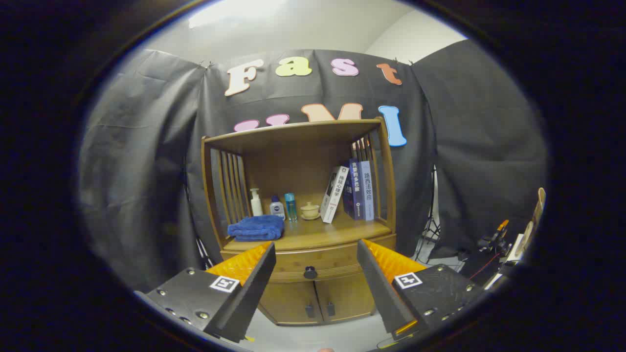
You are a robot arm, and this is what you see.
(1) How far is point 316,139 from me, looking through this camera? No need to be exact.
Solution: ~599 mm
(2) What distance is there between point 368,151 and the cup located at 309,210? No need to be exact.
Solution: ~364 mm
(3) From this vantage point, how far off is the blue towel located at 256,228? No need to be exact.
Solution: ~471 mm
